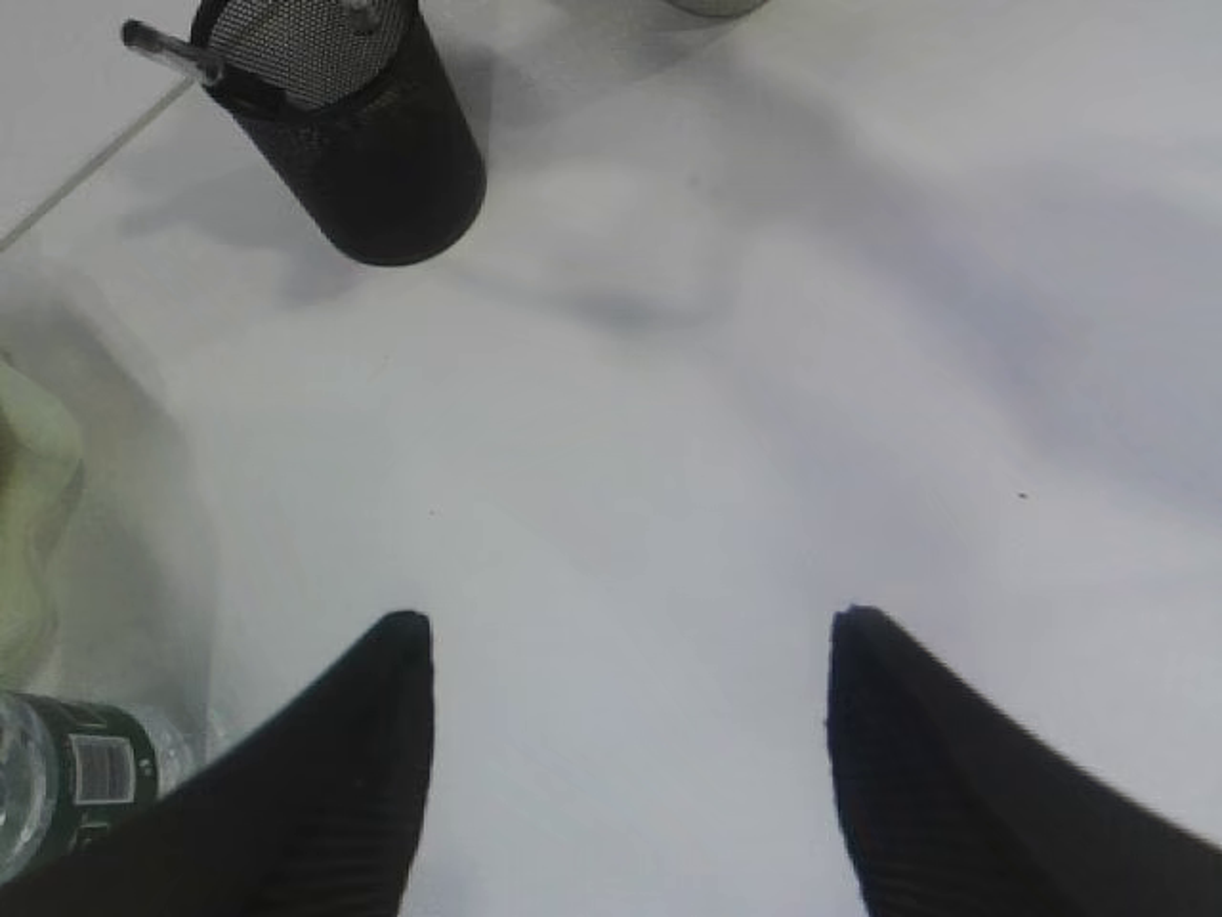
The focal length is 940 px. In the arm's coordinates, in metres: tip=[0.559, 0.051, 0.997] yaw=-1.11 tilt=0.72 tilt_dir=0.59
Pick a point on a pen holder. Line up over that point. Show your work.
Pen holder: pixel (352, 127)
Spot straight below the gripper: (687, 731)
Offset right in the image ≈ -0.109 m
Offset up in the image ≈ 0.196 m
Image right, in the arm's axes = (cos(yaw), sin(yaw)) = (cos(-1.11), sin(-1.11)) = (0.445, -0.896)
Image up, in the arm's axes = (-sin(yaw), cos(yaw)) = (0.896, 0.445)
Move = offset right * image right + offset up * image up = -0.109 * (0.445, -0.896) + 0.196 * (0.896, 0.445) = (0.127, 0.185) m
New position = tip + move = (0.559, 0.051) + (0.127, 0.185) = (0.686, 0.236) m
Distance to move = sqrt(0.127^2 + 0.185^2) = 0.224 m
Lined up before moving (within 0.02 m)? 0.224 >= 0.02, so no
